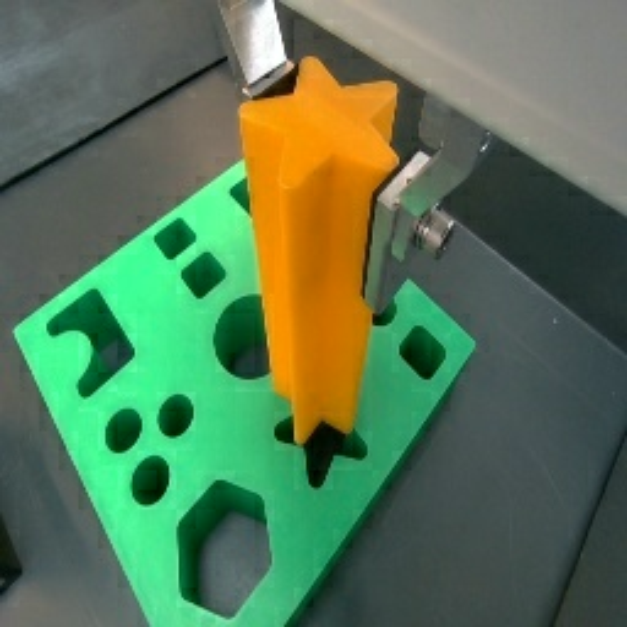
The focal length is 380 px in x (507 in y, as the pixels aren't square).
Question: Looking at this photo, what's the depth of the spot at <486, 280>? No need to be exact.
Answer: approximately 35 centimetres

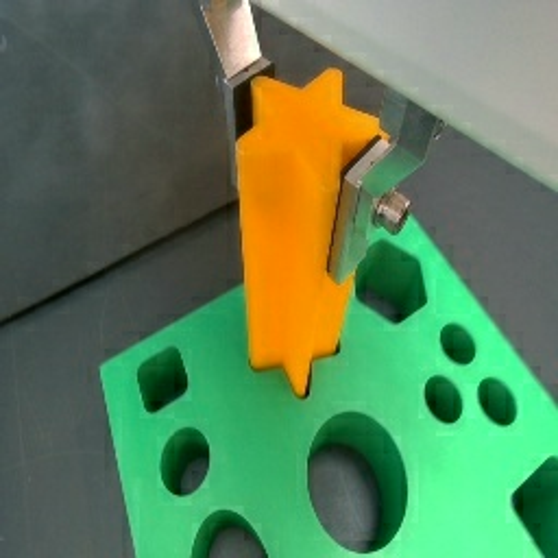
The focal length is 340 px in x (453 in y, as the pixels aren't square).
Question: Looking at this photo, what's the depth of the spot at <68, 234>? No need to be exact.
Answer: approximately 28 centimetres

